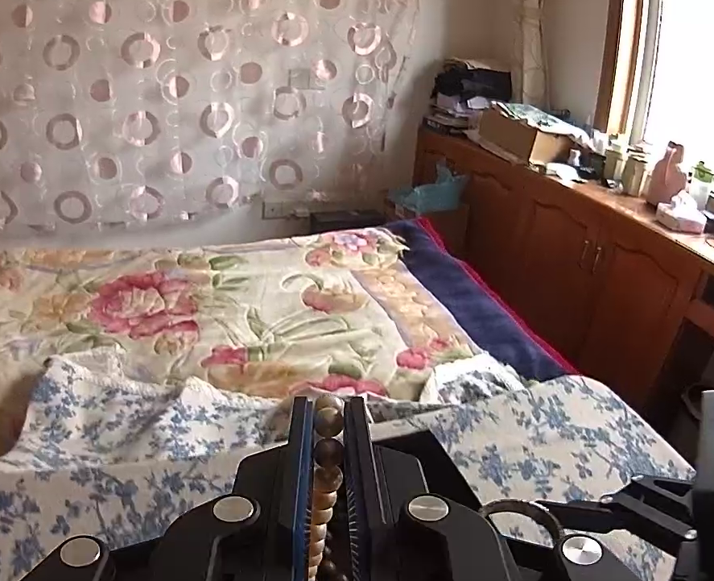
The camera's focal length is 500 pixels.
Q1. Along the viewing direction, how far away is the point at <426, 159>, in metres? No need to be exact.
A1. 2.3 meters.

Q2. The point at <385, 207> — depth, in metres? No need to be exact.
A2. 2.3 meters.

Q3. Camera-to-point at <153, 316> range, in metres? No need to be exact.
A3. 1.1 meters.

